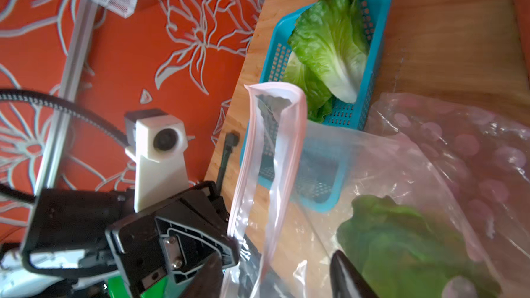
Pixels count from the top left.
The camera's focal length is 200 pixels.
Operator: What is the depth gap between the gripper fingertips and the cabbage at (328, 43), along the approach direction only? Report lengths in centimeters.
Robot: 31 centimeters
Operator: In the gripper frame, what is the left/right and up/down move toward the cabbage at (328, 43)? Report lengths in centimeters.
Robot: right: 8 centimeters / up: 9 centimeters
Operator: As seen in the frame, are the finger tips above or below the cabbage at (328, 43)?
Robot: below
